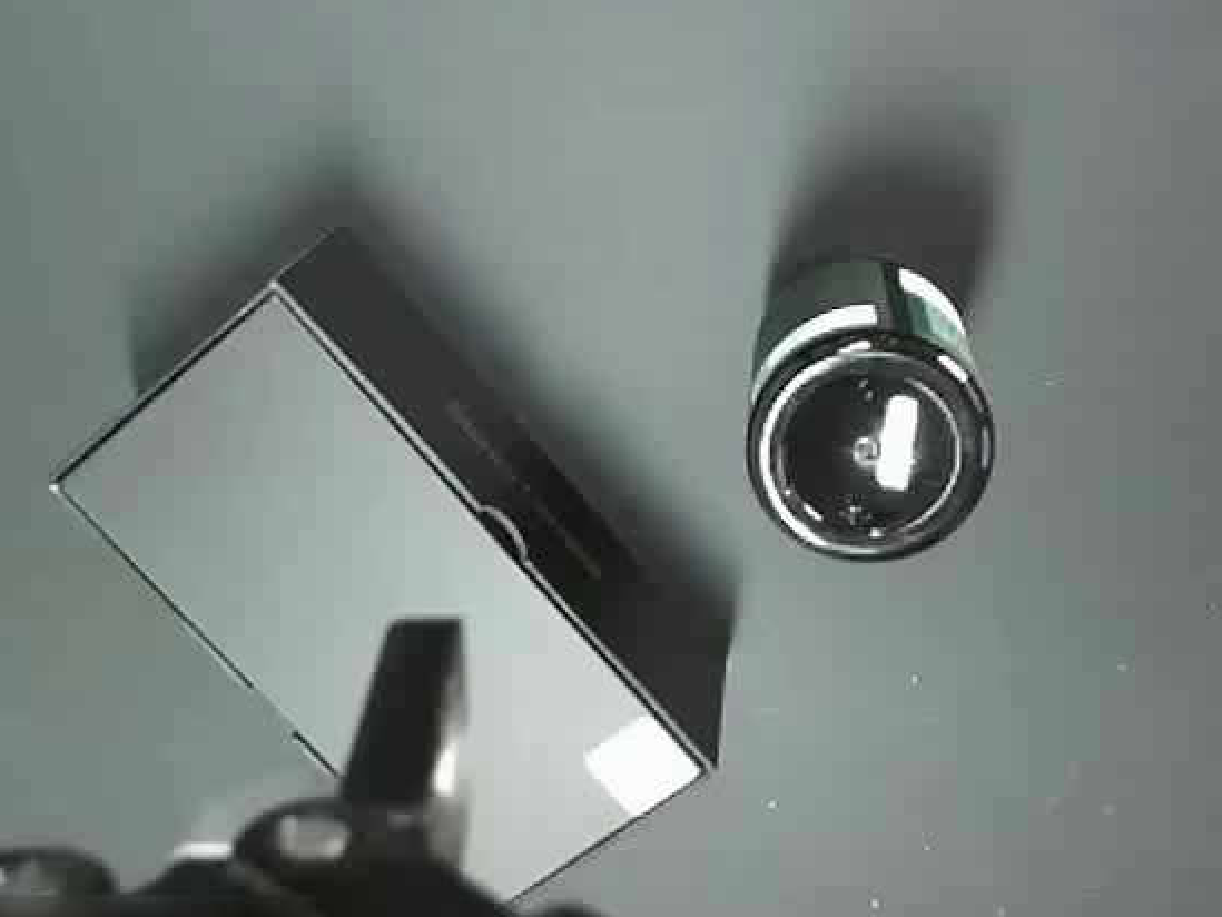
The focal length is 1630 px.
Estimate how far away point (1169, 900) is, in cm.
59.2
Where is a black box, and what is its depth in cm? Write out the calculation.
Pixel: (319, 486)
Edge pixels: (197, 352), (637, 815)
Apparent size = sqrt((637 - 197)^2 + (815 - 352)^2) = 639 px
True size ≈ 19.4 cm
Depth = focal length * true size / apparent size = 1630 * 19.4 / 639 = 49.5 cm
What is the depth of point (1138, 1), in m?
0.477
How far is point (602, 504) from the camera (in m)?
0.557
